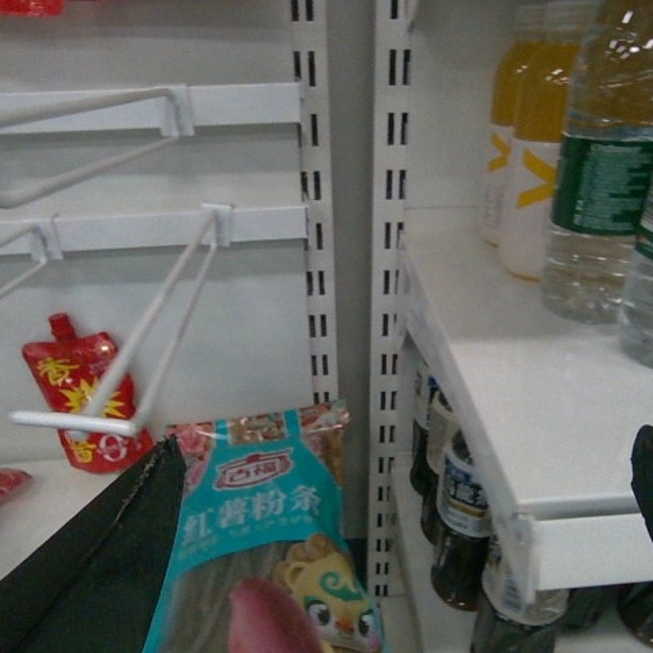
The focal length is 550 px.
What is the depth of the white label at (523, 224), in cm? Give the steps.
Physical size ≈ 9.7 cm
Opposite edges: (517, 274), (535, 142)
Size in pixels = sqrt((535 - 517)^2 + (274 - 142)^2) = 133 px
Distance from the camera = focal length * physical size / size in pixels = 550 * 9.7 / 133 = 40.1 cm
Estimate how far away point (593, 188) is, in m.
0.314
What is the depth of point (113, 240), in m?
0.466
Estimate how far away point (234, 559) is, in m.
0.434
